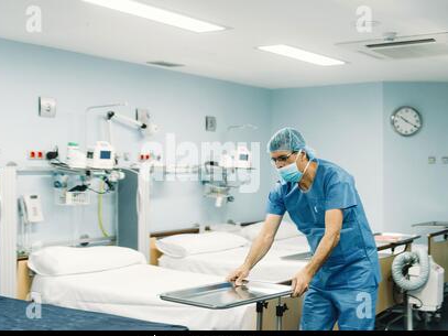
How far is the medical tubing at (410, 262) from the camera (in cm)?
483.2
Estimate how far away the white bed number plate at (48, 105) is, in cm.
484.0
